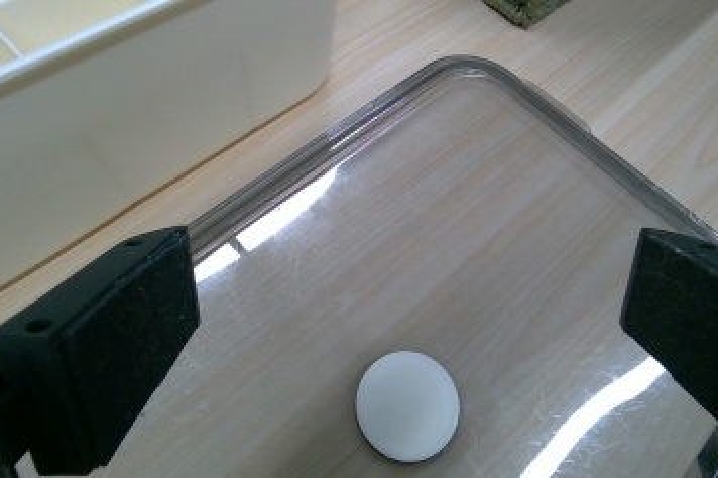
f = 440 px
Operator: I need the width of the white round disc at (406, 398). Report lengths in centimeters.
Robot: Around 3.4 centimeters.
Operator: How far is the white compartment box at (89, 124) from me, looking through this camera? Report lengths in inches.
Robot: Around 5.0 inches.
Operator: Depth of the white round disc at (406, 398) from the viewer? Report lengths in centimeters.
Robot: Around 14.6 centimeters.
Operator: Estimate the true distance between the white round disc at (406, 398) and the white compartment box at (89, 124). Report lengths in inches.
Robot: Around 5.1 inches.
